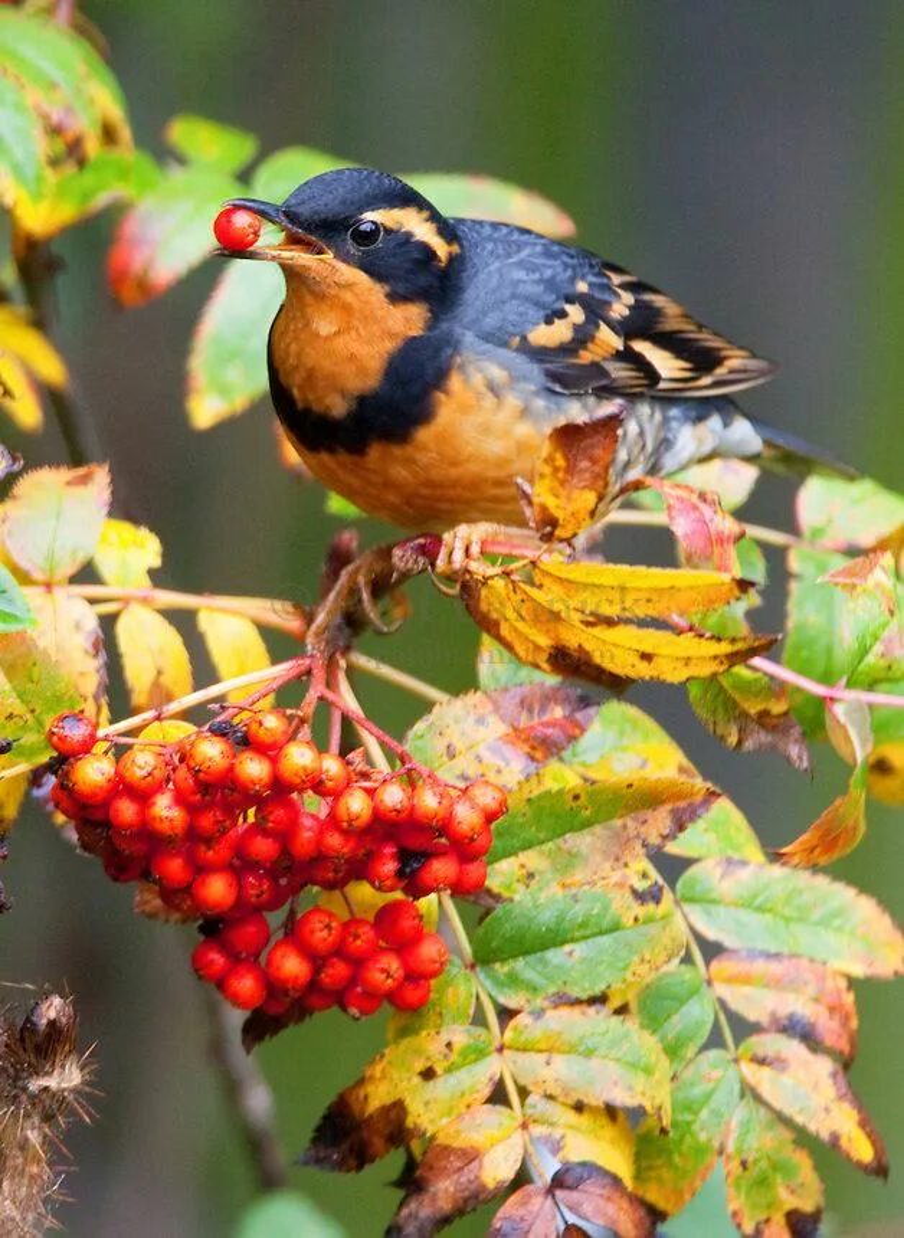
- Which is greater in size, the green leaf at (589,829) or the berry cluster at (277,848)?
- The berry cluster
